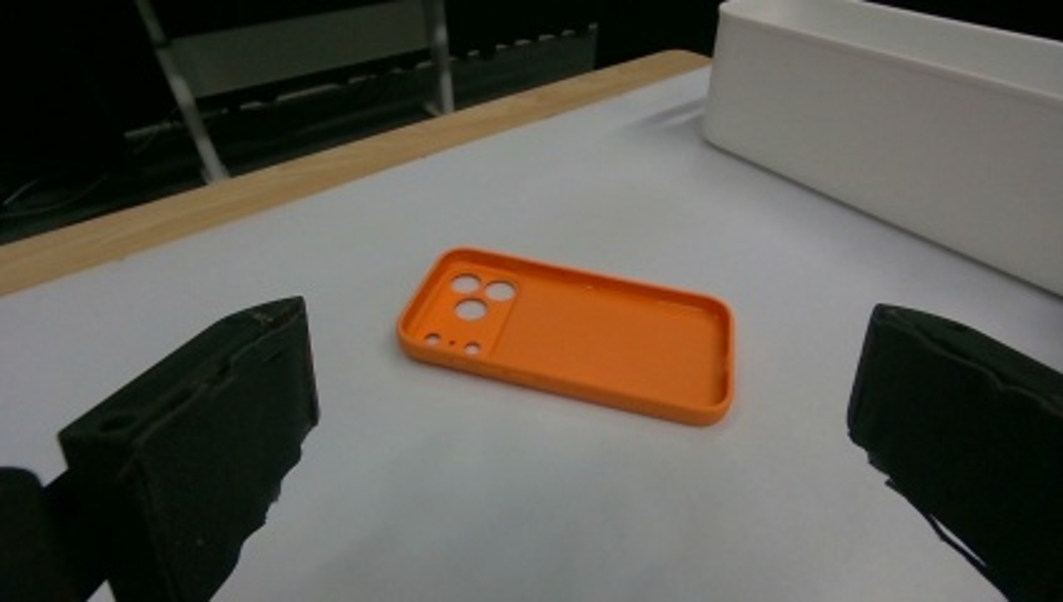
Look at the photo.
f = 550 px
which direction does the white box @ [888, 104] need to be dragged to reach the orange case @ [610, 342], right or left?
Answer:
Left.
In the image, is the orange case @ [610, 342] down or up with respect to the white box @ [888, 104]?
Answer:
Down.
